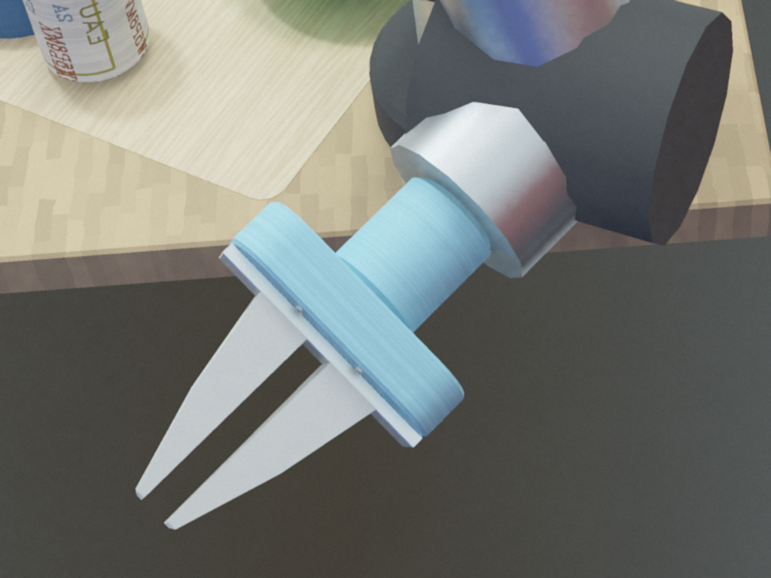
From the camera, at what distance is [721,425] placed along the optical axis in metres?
1.61

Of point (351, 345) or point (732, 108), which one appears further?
point (732, 108)

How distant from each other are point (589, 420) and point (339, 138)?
74.1 centimetres

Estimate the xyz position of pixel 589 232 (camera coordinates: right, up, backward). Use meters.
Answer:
(0.103, 0.028, -0.911)

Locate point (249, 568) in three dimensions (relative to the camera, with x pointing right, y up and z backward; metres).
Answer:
(-0.119, -0.245, -1.576)

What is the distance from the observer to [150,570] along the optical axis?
1585 mm

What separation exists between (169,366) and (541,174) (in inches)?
41.17

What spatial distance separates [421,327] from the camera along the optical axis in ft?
5.64

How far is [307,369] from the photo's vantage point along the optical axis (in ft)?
5.58

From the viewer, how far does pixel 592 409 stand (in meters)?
1.64

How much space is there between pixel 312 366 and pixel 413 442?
981 mm

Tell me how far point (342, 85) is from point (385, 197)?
0.09 m

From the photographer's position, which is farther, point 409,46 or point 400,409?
point 409,46

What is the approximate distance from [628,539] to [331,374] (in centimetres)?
88.5

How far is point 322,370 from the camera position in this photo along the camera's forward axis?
2.356ft

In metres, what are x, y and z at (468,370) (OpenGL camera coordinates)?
(0.078, -0.076, -1.681)

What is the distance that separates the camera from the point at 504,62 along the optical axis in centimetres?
71.9

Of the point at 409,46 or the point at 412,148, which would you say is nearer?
the point at 412,148

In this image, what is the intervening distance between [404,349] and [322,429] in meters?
0.05

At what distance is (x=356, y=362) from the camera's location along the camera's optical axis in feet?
2.33

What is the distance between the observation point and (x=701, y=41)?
708 millimetres
